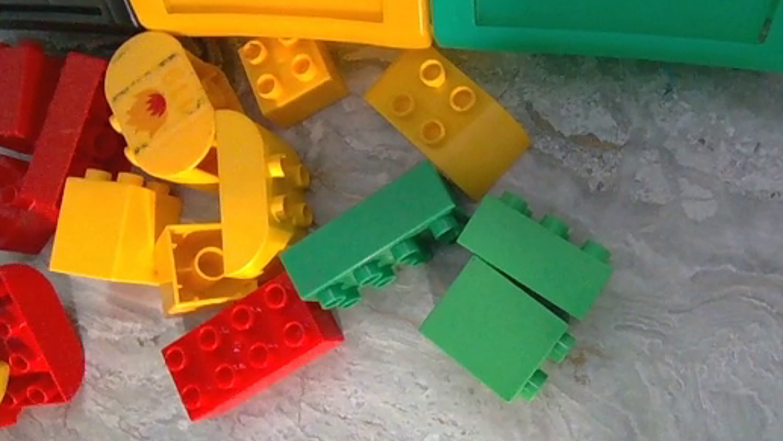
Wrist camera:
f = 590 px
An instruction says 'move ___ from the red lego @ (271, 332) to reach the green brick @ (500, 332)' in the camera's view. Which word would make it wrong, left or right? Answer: Left.
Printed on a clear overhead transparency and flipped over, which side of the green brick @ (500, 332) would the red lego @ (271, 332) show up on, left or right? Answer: Right.
